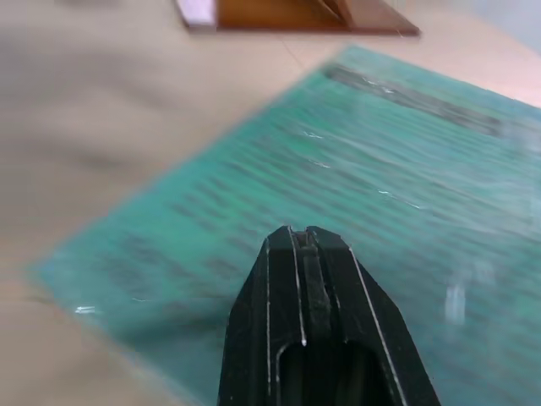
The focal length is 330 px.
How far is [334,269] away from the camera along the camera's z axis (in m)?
0.070

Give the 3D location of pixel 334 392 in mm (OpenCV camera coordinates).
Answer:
(13, 35, 61)

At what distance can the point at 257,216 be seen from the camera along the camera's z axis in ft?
0.434

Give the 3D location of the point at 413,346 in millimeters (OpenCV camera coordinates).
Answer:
(26, 25, 59)

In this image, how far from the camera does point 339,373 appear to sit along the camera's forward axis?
0.060 m

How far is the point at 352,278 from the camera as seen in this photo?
0.069m

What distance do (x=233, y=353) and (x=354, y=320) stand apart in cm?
2.2

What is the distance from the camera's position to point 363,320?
0.060 metres

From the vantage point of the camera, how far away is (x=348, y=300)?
0.208 ft

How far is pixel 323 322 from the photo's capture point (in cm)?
6.2

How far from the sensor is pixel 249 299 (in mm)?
67

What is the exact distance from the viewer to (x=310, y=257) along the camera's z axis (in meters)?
0.075

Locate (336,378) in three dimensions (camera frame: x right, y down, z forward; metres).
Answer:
(0.013, 0.032, 0.061)
